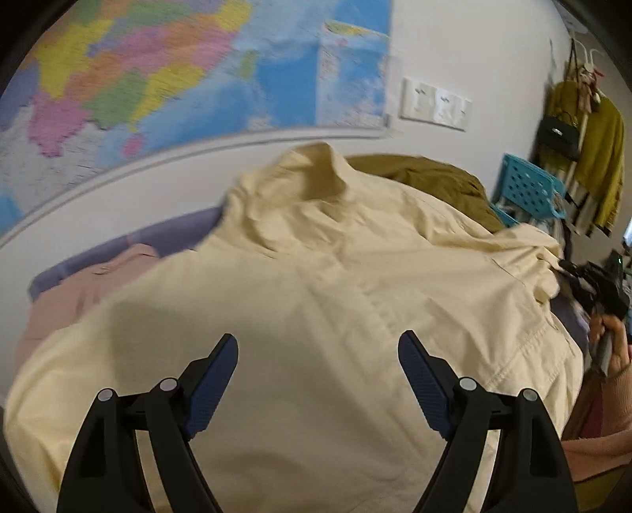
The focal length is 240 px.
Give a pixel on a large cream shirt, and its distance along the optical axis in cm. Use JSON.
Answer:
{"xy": [336, 308], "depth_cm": 26.6}

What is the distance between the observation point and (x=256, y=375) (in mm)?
205

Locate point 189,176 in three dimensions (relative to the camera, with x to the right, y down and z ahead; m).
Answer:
(-0.186, -0.134, 0.301)

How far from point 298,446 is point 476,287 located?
0.889ft

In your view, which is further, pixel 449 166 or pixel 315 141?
pixel 449 166

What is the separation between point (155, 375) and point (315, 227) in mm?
244

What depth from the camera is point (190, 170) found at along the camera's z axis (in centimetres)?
29.6

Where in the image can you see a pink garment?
[79, 292]

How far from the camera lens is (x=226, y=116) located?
0.889ft

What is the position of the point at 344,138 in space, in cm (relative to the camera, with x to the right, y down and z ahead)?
(4.6, -22.2, 37.0)

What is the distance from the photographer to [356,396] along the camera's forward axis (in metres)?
0.196

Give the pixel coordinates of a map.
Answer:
[158,79]

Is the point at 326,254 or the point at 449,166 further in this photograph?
the point at 449,166

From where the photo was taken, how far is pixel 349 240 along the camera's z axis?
31.1cm

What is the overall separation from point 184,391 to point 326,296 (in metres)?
0.219

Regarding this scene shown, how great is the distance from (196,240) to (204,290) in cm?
12.1

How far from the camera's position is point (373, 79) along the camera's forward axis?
0.312 meters

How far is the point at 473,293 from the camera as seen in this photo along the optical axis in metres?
0.257

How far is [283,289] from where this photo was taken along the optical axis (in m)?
0.279

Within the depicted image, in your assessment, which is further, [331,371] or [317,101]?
[317,101]
